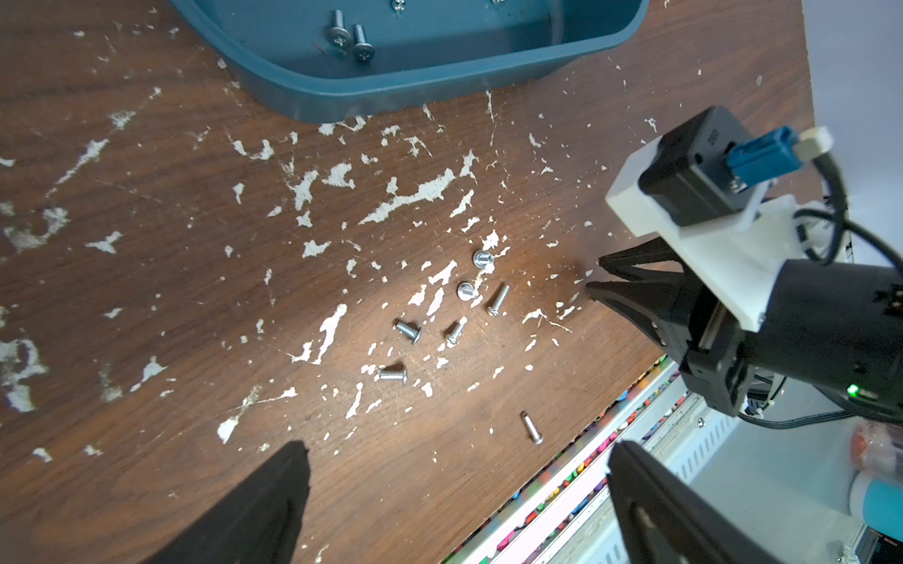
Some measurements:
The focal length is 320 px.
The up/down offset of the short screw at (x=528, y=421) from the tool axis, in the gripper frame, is 11.2 cm down.
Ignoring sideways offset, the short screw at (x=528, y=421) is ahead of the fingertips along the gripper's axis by 10.7 cm.
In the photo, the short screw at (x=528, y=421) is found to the right of the gripper.
